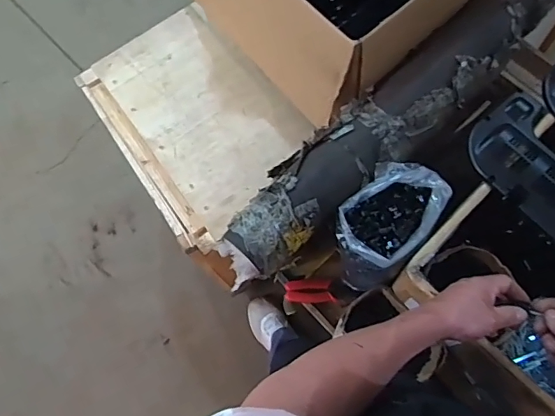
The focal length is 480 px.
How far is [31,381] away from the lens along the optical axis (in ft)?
5.347

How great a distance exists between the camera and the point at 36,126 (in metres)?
1.892

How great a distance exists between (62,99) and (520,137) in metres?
1.710

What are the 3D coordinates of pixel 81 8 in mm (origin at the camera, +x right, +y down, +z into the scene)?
(-855, -870, 2098)

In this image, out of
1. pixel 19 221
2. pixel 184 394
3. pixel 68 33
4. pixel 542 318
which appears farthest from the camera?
pixel 68 33

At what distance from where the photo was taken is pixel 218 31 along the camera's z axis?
1086mm

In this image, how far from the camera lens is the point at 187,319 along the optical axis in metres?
1.583

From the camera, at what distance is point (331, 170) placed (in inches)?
30.95

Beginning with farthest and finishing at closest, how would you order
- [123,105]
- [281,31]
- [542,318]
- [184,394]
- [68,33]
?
1. [68,33]
2. [184,394]
3. [123,105]
4. [281,31]
5. [542,318]

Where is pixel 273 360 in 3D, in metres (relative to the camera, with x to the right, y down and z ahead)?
(-0.011, 0.448, 1.412)

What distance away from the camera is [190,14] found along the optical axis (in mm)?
1138

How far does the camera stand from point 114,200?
1730 mm

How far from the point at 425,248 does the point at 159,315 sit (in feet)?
3.641

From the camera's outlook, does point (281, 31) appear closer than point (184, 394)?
Yes

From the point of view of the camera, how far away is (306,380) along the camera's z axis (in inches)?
19.19

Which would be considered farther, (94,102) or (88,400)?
(88,400)

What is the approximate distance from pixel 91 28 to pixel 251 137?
137.5cm

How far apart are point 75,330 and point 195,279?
1.505ft

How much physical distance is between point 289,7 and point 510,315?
0.576 meters

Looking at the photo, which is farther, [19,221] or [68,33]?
[68,33]

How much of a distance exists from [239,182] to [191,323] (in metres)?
0.770

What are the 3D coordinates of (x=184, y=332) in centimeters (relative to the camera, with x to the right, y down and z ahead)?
(-30.6, 40.9, 157.7)

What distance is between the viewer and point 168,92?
1.082 metres
